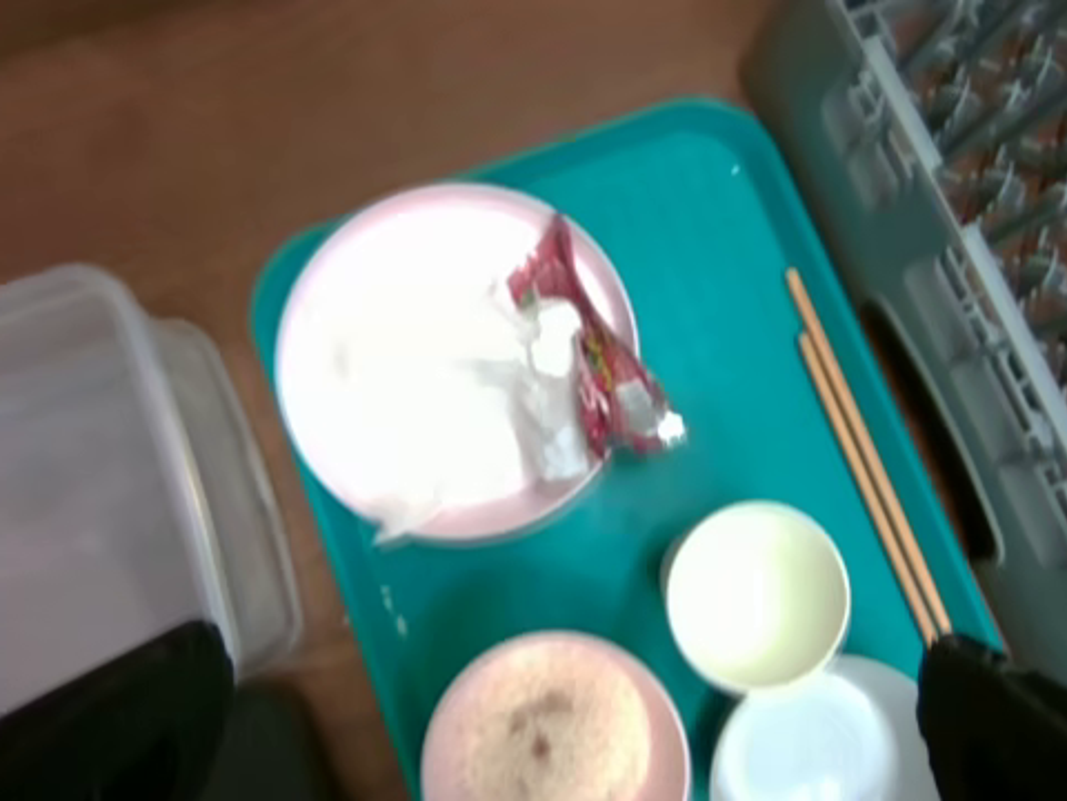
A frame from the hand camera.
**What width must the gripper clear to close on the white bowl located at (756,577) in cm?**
8 centimeters

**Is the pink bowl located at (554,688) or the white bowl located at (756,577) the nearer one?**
the white bowl

